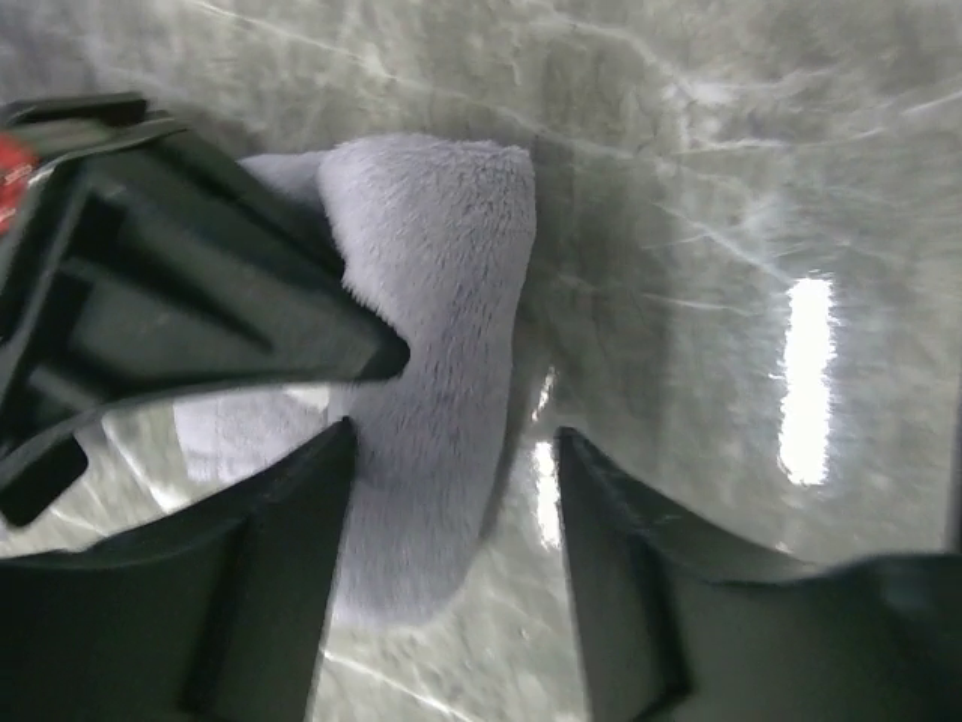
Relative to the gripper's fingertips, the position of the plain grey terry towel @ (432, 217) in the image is higher.
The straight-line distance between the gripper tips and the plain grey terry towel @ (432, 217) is 2 inches.
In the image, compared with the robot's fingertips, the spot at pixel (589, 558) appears lower.
